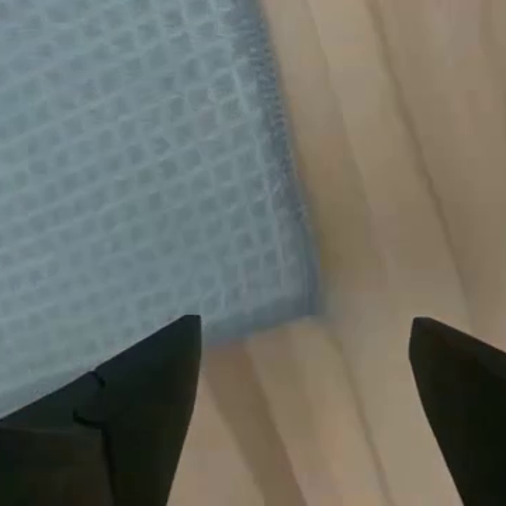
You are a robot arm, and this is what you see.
The lateral shift required before the jaws line up with the grey cloth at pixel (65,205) is 7.3 centimetres left.
The TCP, moving up or down in the tool frame to center on the grey cloth, needs to go 2.2 centimetres up.
